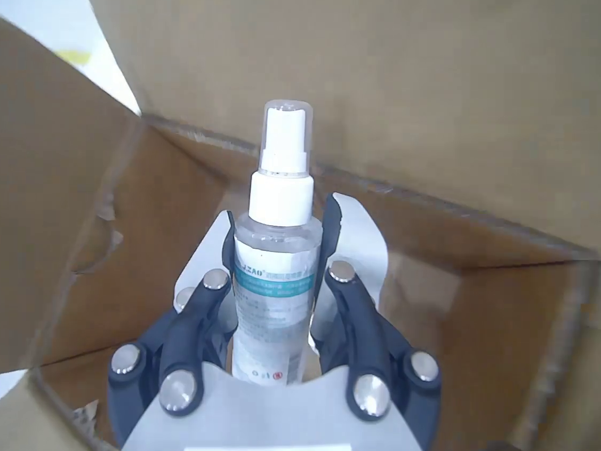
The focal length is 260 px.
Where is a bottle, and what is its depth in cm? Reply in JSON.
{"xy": [277, 239], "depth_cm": 10.2}
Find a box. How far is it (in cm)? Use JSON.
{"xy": [474, 118], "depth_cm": 9.1}
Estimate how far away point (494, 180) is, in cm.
10.3
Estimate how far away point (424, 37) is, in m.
0.081
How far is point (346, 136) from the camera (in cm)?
12.6
